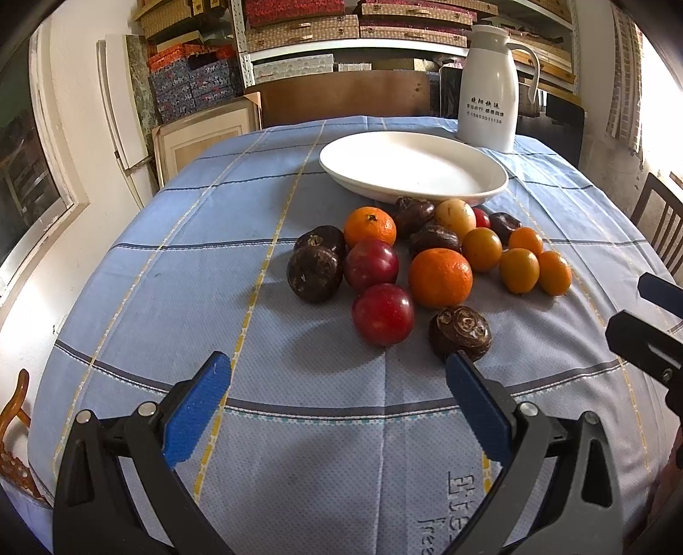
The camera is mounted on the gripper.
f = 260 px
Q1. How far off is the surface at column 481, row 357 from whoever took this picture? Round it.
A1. 14cm

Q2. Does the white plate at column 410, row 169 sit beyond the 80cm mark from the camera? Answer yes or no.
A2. No

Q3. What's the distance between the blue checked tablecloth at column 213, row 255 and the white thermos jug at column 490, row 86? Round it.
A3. 58cm

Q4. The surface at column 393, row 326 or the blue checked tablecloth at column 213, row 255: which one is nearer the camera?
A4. The surface at column 393, row 326

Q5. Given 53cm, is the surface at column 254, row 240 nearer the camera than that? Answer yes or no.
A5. Yes

